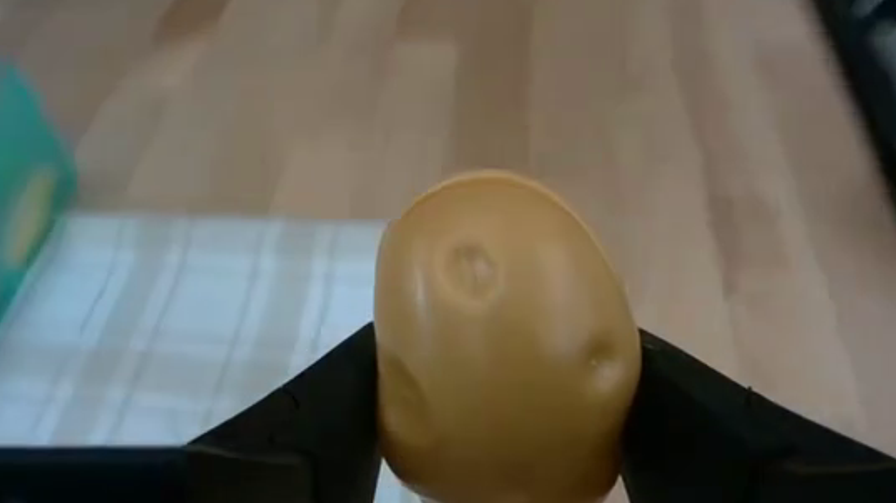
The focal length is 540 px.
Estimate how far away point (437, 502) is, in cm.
8.0
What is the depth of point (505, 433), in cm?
7.4
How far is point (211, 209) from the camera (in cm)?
29.8
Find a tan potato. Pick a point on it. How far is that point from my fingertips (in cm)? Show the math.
Where the fingertips would meet: pixel (483, 352), depth ≈ 11.0 cm
Tan potato: pixel (507, 338), depth ≈ 7.3 cm
Ahead = object depth − fingertip depth = 7.3 − 11.0 = -3.7 cm
Right of the fingertips ≈ 0.0 cm
Down from the fingertips ≈ -0.8 cm
Total distance = √(ahead² + right² + down²) = √((-3.7)² + 0.0² + (-0.8)²) = 3.8 cm
